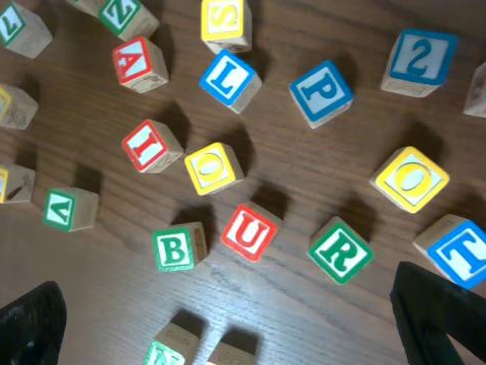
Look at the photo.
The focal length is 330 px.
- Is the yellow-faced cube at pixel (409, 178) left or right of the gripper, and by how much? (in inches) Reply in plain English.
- Laterally, the yellow-faced cube at pixel (409, 178) lies away from the gripper tips by 4.4 inches to the right.
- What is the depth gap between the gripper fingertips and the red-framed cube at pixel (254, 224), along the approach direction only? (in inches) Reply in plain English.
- The fingertips would draw even with the red-framed cube at pixel (254, 224) after a forward move of 4.6 inches.
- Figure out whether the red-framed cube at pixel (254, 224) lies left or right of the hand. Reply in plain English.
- To bring the tool in line with the red-framed cube at pixel (254, 224), nudge it right.
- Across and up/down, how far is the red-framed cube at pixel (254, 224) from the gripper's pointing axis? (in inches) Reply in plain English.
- The in-plane displacement from the gripper axis to the red-framed cube at pixel (254, 224) amounts to 0.9 inches to the right and 1.9 inches down.
